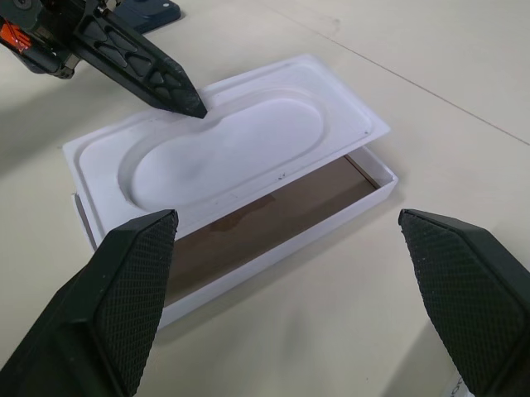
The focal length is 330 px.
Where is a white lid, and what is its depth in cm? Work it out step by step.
Pixel: (282, 119)
Edges: (83, 206), (356, 97)
Size in pixels = √((356 - 83)² + (206 - 97)²) = 294 px
Actual size ≈ 15.8 cm
Distance = focal length · actual size / size in pixels = 330 · 15.8 / 294 = 17.7 cm
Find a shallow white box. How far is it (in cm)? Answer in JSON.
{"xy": [262, 177], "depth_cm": 16.2}
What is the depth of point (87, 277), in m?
0.06
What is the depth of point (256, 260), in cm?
16.6
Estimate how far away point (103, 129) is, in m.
0.17
